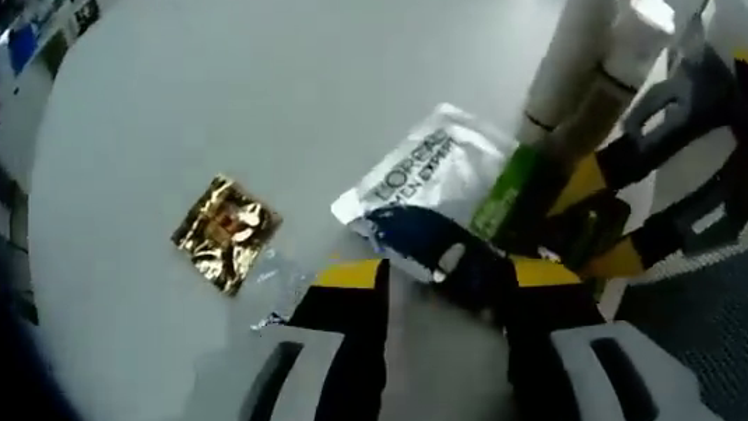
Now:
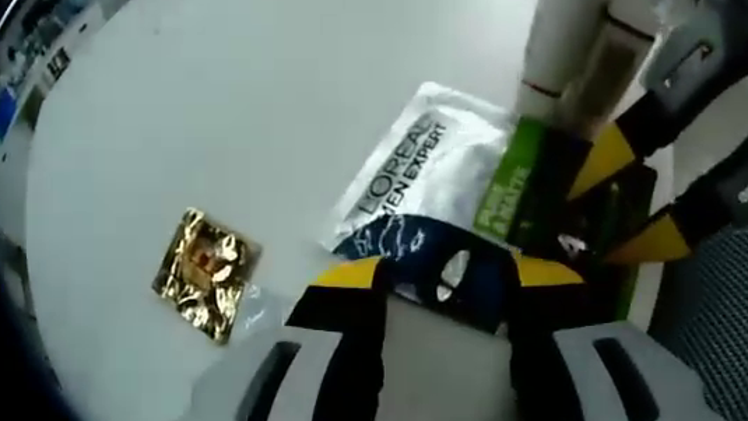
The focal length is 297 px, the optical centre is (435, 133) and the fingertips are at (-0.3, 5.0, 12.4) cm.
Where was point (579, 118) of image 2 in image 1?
[566, 150]
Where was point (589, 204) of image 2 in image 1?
[565, 224]
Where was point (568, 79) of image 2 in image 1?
[560, 117]
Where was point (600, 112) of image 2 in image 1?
[584, 147]
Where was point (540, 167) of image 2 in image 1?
[528, 188]
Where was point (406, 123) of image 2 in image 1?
[423, 134]
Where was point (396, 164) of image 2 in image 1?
[411, 164]
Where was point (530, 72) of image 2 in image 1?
[531, 107]
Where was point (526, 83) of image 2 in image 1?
[527, 115]
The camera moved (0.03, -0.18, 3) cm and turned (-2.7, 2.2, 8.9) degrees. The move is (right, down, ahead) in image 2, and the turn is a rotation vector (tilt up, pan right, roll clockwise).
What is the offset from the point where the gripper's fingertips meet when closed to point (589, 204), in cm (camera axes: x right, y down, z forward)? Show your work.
In image 1: (565, 224)
Lens distortion: noticeable, but triangulation still works here
Without the rotation = (565, 224) rotated by (2.7, -2.2, -8.9) degrees = (561, 188)
Shift in x = 561 - 589 = -28 px
Pixels from centre = 561 - 435 = 126 px
Depth = (focal length * move right - pixels from centre * move ahead) / shift = (297 * 0.03 - 126 * 3) / (-28) = (8.91 - 378) / (-28) = -369.09 / (-28) = 13.2 cm
Right of the camera: about 7.7 cm
Down from the camera: about 3.6 cm
Offset = (right, down, depth) - fingertips = (7.7, 3.6, 13.2) - (-0.3, 5.0, 12.4) = (8.0, -1.4, 0.8) cm
Between the fingers? no
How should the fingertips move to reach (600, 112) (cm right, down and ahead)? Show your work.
In image 1: (584, 147)
Lens distortion: too large to triangulate
Depth by eye: about 14.5 cm
Right of the camera: about 9.0 cm
Down from the camera: about -1.1 cm
Offset = (right, down, depth) - fingertips = (9.0, -1.1, 14.5) - (-0.3, 5.0, 12.4) = (9.3, -6.1, 2.1) cm
Between the fingers? no
